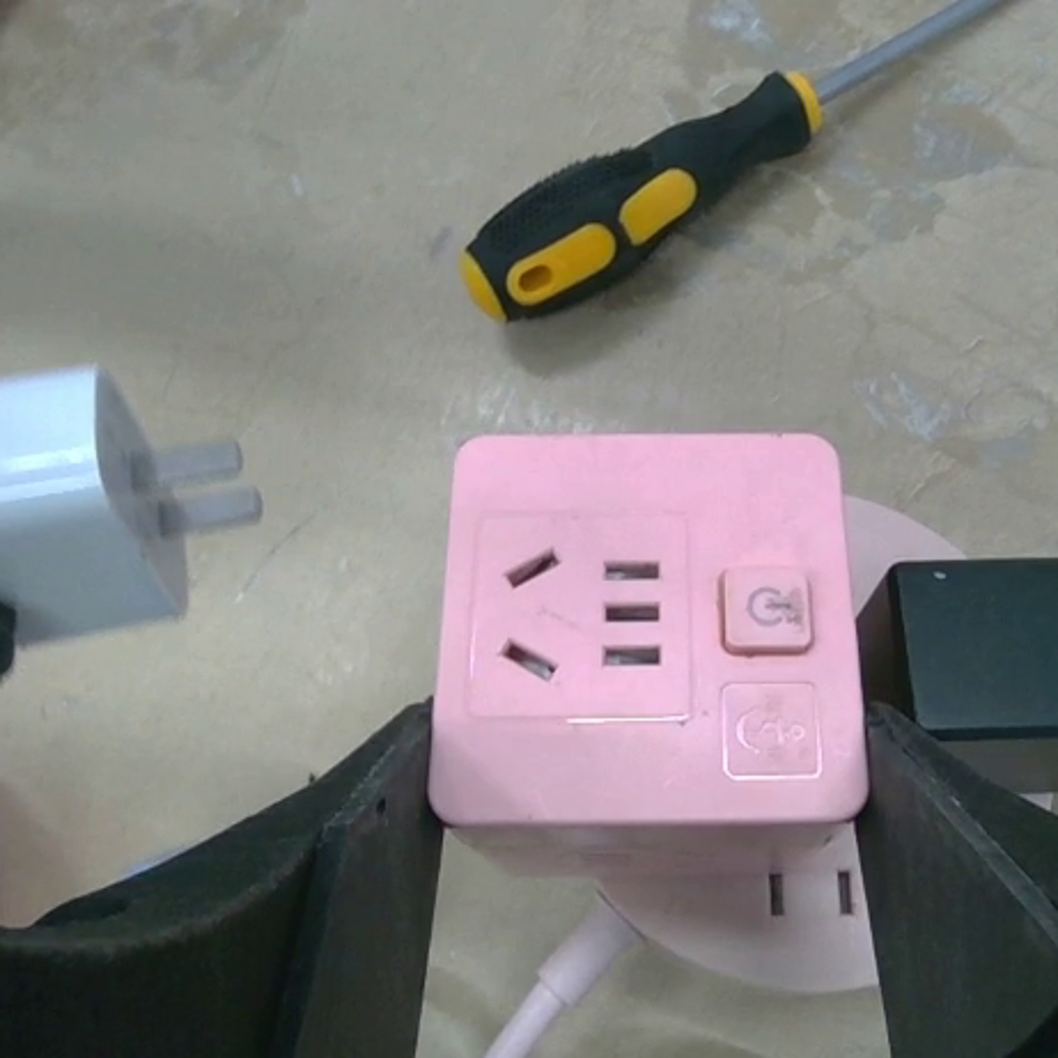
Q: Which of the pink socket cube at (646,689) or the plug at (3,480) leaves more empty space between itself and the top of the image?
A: the pink socket cube
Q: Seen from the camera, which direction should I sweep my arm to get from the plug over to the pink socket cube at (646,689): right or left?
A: right
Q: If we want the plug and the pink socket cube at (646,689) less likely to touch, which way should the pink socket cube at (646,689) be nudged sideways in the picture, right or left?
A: right
